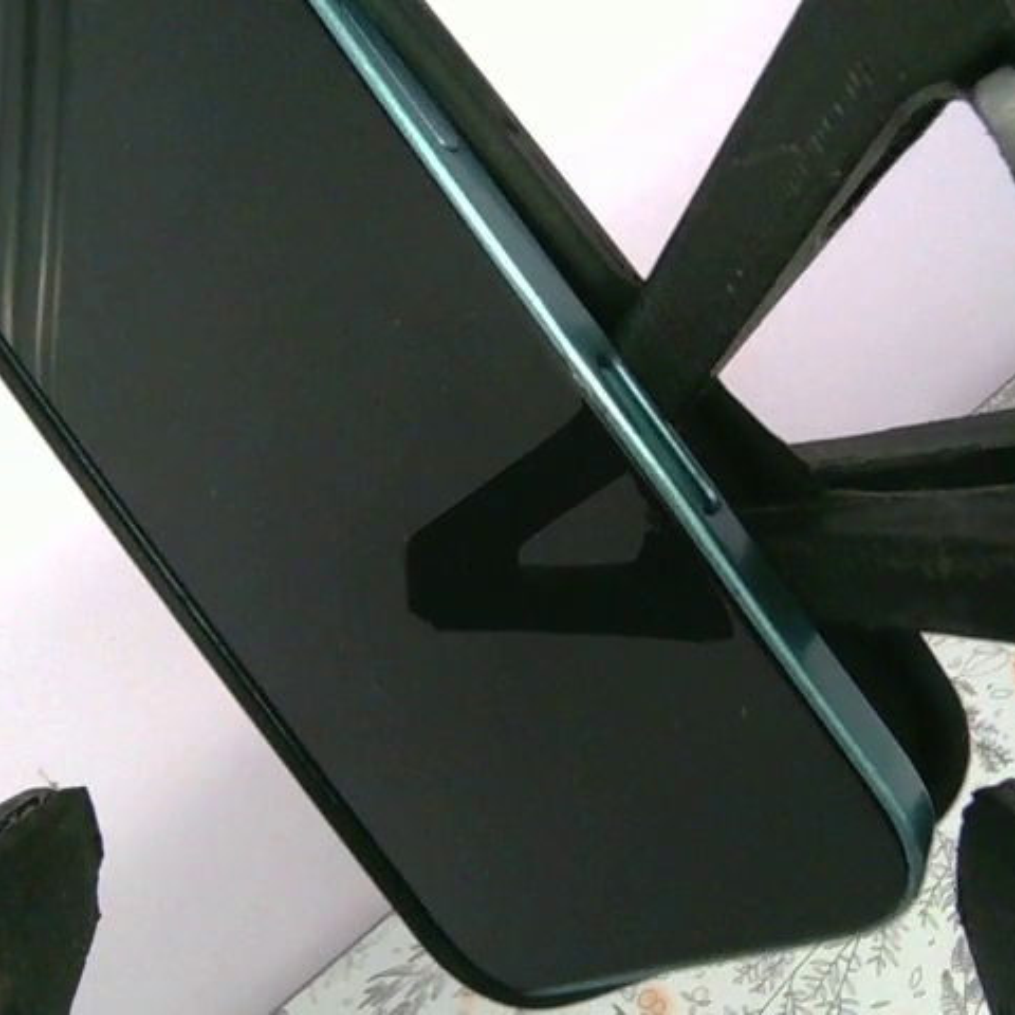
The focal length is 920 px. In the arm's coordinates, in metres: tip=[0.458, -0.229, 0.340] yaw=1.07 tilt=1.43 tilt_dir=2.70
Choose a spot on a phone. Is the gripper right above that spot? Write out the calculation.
Phone: pixel (297, 347)
Going straight down, the gripper lands at: (643, 996)
Offset right in the image ≈ -0.007 m
Offset up in the image ≈ 0.035 m
Image right, in the arm's axes = (cos(yaw), sin(yaw)) = (cos(1.07), sin(1.07)) = (0.480, 0.877)
Image up, in the arm's axes = (-sin(yaw), cos(yaw)) = (-0.877, 0.480)
Move = offset right × image right + offset up × image up = -0.007 × (0.480, 0.877) + 0.035 × (-0.877, 0.480) = (-0.034, 0.011) m
New position = tip + move = (0.458, -0.229) + (-0.034, 0.011) = (0.424, -0.218) m
Length of the move = √((-0.034)² + 0.011²) = 0.036 m
Lined up (within 0.02 m)? 0.036 ≥ 0.02, so no
